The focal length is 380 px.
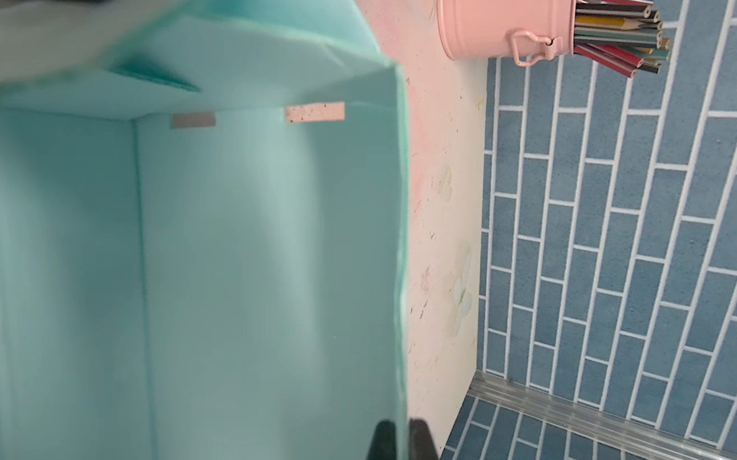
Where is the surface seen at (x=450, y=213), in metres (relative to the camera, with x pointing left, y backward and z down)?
(-0.102, -0.464, -0.018)

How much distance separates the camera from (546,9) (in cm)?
30.4

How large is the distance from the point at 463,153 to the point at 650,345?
1.377ft

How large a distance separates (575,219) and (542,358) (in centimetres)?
26.2

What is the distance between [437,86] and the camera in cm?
37.5

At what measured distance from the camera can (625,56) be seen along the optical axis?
11.46 inches

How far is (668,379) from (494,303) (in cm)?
28.3

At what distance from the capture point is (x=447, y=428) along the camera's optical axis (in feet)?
1.957

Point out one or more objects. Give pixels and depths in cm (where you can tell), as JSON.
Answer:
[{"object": "paper box", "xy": [254, 276]}, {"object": "pencil cup", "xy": [510, 4], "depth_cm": 31.6}]

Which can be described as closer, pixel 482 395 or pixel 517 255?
pixel 517 255

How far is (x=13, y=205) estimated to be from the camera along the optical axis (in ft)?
0.388

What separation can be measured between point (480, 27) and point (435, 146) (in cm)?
11.1

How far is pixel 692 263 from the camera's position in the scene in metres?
0.500

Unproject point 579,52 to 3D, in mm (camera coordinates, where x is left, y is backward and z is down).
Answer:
(-186, -321, -145)

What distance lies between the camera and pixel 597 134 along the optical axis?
19.73 inches

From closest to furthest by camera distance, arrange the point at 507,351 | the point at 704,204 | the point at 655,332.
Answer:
the point at 704,204 → the point at 655,332 → the point at 507,351

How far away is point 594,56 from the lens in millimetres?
310

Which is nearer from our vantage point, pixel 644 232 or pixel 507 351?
pixel 644 232
